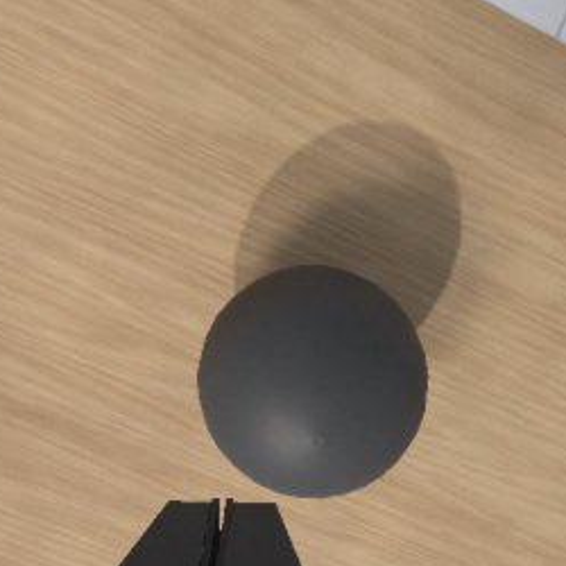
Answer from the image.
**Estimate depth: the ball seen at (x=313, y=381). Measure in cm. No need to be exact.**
Depth: 16 centimeters.

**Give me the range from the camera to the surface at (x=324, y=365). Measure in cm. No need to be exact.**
16 centimeters from the camera.

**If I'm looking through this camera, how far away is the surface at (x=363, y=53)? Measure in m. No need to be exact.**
The depth is 0.19 meters.

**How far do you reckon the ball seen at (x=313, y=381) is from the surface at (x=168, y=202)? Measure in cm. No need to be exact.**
It's about 7 centimeters.

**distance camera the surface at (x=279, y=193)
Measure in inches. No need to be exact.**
Depth: 8 inches.

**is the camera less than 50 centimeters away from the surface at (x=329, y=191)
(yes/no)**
yes

